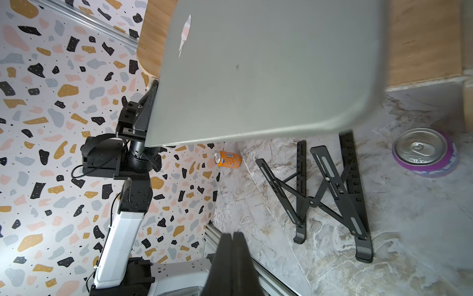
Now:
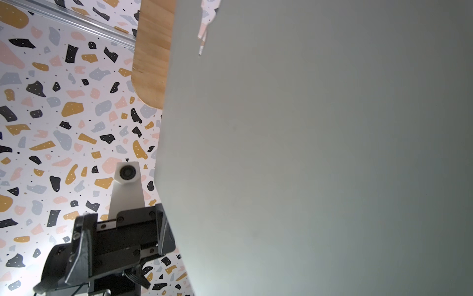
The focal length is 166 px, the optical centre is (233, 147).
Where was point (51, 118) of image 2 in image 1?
[47, 96]
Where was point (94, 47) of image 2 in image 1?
[94, 41]
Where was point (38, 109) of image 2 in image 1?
[36, 87]
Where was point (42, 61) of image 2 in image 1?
[46, 47]
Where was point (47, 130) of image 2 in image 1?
[42, 107]
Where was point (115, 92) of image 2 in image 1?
[108, 81]
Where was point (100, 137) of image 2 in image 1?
[92, 118]
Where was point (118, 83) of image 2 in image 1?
[112, 73]
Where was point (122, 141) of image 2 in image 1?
[111, 124]
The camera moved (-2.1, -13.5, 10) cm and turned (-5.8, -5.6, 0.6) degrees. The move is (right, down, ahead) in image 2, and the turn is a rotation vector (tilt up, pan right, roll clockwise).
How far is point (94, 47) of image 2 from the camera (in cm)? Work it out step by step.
Match in image 1: (94, 41)
Lens distortion: small, but non-square pixels can throw off triangulation
Estimated depth ≈ 54.9 cm
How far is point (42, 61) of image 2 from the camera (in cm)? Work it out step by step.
Match in image 1: (46, 47)
Lens distortion: small, but non-square pixels can throw off triangulation
Estimated depth ≈ 49.9 cm
